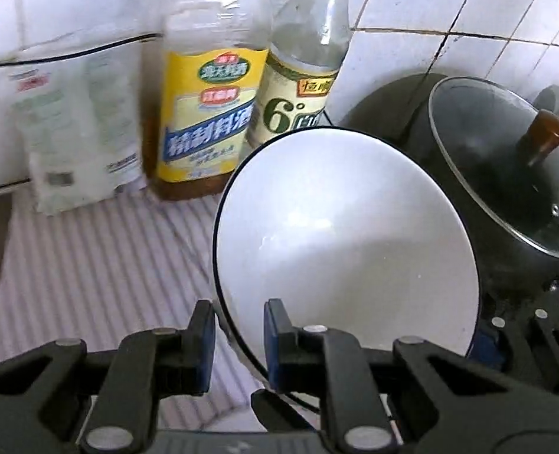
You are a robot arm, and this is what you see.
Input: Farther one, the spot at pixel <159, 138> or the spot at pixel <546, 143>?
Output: spot at pixel <546, 143>
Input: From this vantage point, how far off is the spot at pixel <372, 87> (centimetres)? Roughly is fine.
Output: 51
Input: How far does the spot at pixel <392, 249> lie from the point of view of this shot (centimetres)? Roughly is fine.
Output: 22
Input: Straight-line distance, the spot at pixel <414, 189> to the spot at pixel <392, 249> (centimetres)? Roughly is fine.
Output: 3
